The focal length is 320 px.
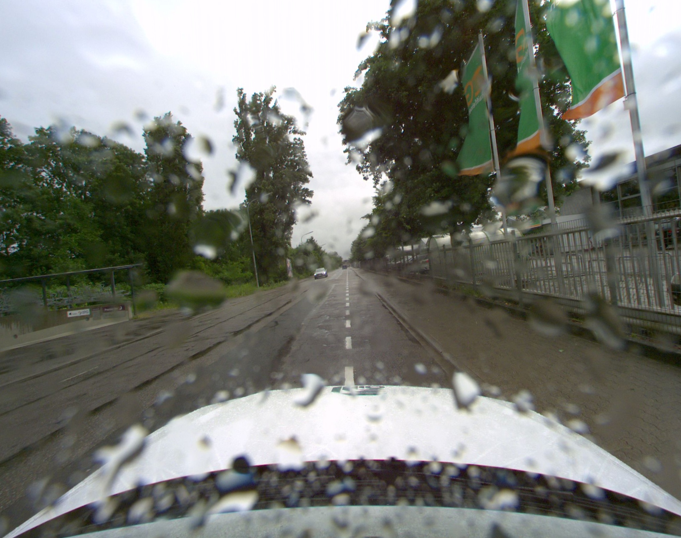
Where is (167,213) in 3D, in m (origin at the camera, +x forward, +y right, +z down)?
(50.64, -26.29, -8.33)

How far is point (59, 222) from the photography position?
3556 cm

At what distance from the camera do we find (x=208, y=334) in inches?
353

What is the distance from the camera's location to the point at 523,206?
11991 millimetres

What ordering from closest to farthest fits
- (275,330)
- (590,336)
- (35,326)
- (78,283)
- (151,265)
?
(590,336) → (275,330) → (35,326) → (78,283) → (151,265)

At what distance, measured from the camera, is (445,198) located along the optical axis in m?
12.0

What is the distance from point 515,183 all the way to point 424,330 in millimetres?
8189

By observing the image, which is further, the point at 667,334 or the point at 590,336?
the point at 590,336

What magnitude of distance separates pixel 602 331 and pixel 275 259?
143ft

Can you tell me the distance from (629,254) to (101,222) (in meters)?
48.9

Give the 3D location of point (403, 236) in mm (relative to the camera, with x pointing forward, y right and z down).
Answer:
(22684, 4451, -2288)

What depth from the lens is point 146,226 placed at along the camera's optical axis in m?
56.3

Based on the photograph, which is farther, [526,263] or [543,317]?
[526,263]

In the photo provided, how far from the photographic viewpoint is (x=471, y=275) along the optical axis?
10205mm

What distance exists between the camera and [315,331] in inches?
299

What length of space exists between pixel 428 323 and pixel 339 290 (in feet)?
41.1

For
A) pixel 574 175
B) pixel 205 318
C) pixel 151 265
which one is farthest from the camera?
pixel 151 265

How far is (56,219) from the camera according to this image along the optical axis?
37.3m

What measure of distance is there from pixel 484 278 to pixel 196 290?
57425mm

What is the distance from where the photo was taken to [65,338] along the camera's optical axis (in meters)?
17.9

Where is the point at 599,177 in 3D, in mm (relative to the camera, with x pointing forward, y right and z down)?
(28684, 23862, -8297)

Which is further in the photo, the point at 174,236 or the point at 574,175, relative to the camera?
the point at 174,236

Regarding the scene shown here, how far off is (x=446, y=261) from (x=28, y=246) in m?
44.1
